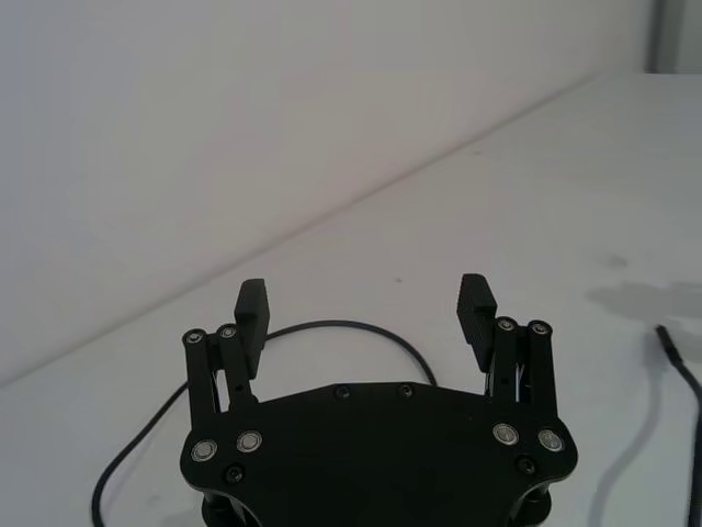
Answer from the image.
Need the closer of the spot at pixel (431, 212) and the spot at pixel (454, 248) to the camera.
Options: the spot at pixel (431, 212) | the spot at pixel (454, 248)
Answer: the spot at pixel (454, 248)
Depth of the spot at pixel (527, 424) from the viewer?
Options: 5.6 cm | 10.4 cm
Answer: 10.4 cm
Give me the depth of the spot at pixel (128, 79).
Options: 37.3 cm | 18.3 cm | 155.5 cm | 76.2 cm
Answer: 37.3 cm
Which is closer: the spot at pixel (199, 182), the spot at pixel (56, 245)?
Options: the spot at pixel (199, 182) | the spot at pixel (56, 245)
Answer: the spot at pixel (56, 245)
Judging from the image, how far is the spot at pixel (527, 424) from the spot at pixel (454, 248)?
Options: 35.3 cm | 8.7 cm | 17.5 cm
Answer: 35.3 cm
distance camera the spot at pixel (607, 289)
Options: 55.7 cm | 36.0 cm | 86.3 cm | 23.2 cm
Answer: 36.0 cm
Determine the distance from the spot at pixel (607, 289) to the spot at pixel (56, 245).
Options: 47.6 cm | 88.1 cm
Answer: 47.6 cm
